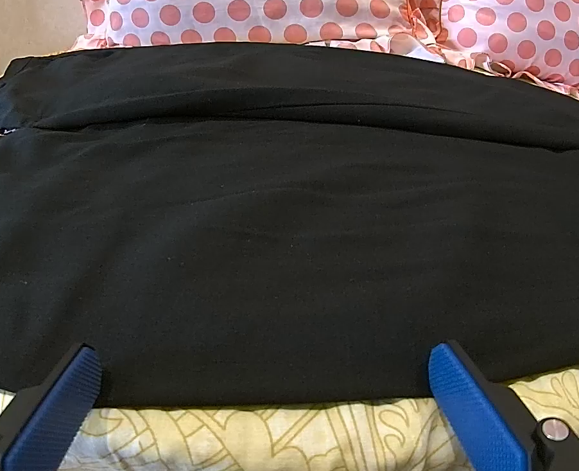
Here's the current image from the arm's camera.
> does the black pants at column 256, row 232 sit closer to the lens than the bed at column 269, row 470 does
no
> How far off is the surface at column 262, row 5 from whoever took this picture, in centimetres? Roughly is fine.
Approximately 43 cm.
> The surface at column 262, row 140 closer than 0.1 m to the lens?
no
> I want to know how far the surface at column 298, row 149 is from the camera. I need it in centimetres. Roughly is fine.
Roughly 22 cm from the viewpoint.
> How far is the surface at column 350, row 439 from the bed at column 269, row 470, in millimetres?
About 24 mm apart.
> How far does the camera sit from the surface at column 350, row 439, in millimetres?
It's roughly 98 mm from the lens.
